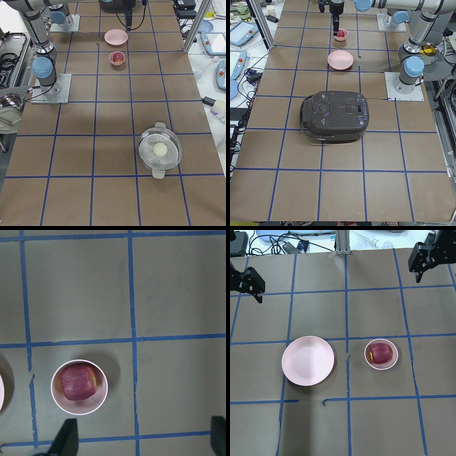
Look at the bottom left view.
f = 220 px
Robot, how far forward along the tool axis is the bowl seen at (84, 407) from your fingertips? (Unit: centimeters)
31.1 cm forward.
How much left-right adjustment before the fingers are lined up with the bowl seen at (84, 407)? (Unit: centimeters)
Maybe 10.9 cm to the left.
